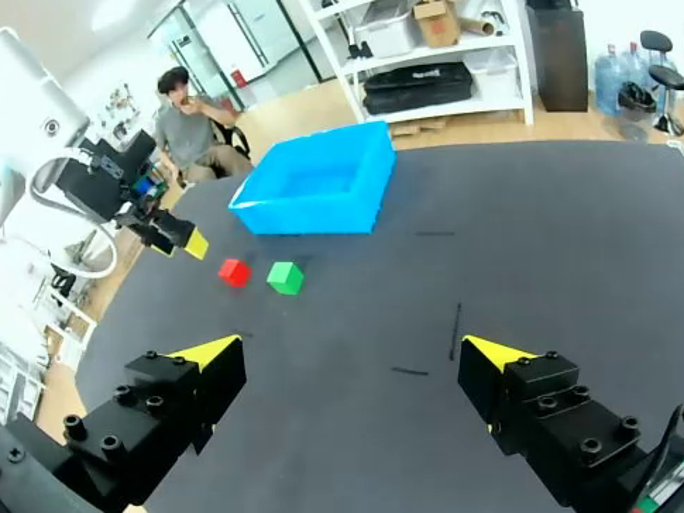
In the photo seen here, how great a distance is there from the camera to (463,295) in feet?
0.911

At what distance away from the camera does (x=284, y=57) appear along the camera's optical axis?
3.196 meters

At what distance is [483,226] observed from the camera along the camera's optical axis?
31.5 cm

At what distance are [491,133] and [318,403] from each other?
1.735 m

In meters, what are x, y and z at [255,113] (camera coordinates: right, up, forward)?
(-1.223, 1.959, 3.686)

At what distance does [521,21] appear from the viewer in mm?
1155

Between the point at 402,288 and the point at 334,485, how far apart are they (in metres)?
0.215

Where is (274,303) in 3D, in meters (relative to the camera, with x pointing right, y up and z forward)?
(-0.089, -0.062, 0.381)

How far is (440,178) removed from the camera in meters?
0.392

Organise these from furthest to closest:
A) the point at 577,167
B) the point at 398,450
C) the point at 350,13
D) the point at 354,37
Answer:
the point at 354,37
the point at 350,13
the point at 577,167
the point at 398,450

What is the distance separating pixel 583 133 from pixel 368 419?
5.992 ft

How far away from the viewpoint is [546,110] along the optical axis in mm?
1398

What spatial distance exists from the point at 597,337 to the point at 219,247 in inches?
22.58

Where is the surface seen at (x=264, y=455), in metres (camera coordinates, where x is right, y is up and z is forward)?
(-0.083, -0.208, 0.253)

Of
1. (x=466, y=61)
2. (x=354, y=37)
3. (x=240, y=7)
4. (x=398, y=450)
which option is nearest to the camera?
(x=398, y=450)

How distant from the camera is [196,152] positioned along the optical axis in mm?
1644

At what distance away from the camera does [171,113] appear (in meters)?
1.530

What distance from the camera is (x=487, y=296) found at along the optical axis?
0.265 m

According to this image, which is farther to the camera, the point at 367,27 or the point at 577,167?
the point at 367,27

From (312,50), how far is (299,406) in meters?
3.876

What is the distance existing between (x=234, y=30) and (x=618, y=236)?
4364 mm

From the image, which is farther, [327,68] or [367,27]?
[327,68]

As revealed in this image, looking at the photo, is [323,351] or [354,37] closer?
[323,351]
